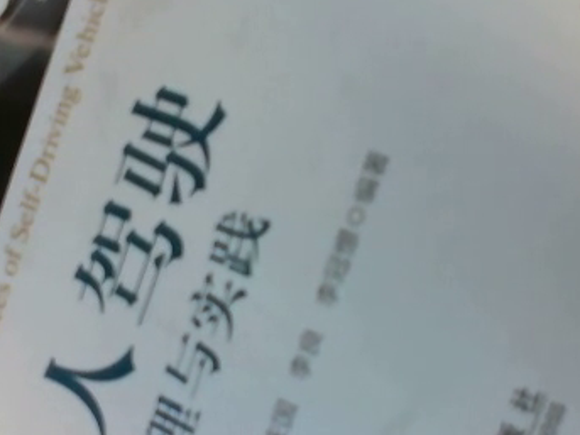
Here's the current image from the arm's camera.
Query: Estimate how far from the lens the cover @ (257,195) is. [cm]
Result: 13.1cm
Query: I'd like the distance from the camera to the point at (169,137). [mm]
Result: 138mm
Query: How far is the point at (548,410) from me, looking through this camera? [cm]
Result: 11.3cm
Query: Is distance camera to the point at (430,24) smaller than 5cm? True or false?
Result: false
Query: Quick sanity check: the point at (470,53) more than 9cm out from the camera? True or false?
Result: true
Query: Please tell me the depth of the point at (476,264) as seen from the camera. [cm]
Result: 11.8cm
